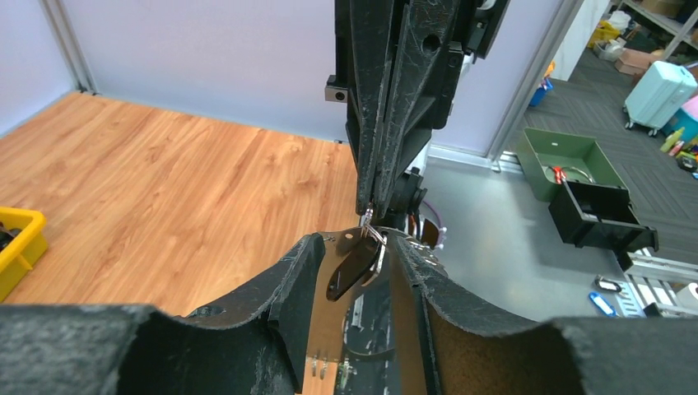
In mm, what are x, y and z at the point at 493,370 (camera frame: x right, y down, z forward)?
(19, 23, 47)

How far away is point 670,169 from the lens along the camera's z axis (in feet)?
8.721

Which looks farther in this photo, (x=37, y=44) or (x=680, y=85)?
(x=680, y=85)

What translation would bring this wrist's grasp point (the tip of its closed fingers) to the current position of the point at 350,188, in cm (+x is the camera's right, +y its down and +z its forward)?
(-0.9, -4.4, 57.7)

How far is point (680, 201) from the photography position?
7.773 ft

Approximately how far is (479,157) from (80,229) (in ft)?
2.671

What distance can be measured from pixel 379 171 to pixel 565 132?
3217mm

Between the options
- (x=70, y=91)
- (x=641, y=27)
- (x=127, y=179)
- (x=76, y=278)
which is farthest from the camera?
(x=641, y=27)

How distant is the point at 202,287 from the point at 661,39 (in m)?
5.916

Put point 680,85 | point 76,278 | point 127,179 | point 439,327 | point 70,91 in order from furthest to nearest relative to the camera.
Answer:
point 680,85
point 70,91
point 127,179
point 76,278
point 439,327

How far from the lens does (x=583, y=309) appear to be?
592mm

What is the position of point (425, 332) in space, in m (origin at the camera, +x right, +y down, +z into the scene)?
(0.015, 0.029, 0.077)

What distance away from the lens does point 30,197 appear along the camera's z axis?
23.15 inches

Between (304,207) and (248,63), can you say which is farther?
(248,63)

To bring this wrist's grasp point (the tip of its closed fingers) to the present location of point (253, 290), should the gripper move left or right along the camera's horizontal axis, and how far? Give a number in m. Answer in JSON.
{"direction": "left", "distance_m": 0.024}

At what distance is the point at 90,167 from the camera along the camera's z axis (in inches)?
25.88

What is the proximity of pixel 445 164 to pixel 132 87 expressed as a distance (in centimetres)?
78.5

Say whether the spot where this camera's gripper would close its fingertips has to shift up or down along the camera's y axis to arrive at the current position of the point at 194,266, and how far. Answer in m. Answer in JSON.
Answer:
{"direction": "down", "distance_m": 0.083}

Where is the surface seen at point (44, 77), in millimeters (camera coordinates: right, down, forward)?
(-680, -270, 771)

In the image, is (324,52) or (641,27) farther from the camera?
(641,27)

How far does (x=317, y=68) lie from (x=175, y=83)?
0.353m

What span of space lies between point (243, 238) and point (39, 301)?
275 mm

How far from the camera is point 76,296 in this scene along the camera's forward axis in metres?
0.482

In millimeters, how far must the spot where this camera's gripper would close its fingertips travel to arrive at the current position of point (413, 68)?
82

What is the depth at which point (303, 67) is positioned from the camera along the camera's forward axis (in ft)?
2.590

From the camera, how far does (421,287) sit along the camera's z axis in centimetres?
9.2

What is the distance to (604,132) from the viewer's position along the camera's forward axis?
295.0 cm
